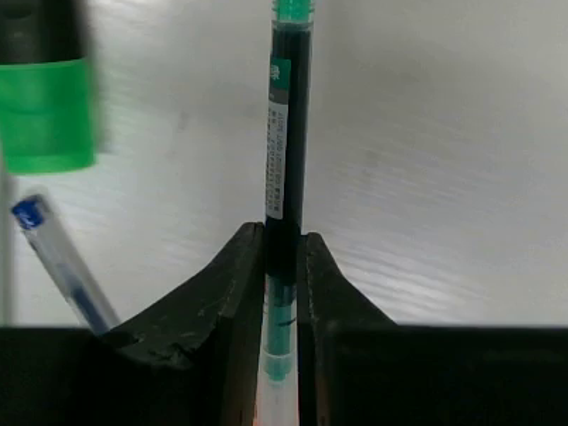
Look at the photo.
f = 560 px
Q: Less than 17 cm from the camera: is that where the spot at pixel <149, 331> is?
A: Yes.
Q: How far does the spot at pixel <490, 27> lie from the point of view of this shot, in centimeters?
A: About 16.2 cm.
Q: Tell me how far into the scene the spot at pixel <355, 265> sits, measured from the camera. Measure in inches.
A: About 7.7 in.
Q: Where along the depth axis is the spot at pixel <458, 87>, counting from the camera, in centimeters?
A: About 17.0 cm.
